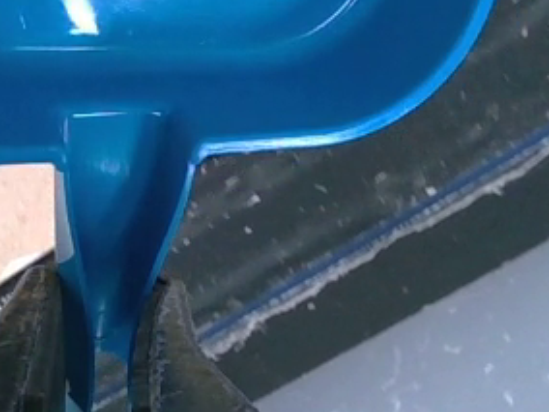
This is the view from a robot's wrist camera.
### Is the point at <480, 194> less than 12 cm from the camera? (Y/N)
N

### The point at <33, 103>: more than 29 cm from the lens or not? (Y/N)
N

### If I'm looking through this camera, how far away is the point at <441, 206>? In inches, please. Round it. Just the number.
10

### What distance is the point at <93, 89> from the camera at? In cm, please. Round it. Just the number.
13

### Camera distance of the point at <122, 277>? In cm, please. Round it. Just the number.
13

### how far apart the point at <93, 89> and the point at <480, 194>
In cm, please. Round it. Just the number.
15

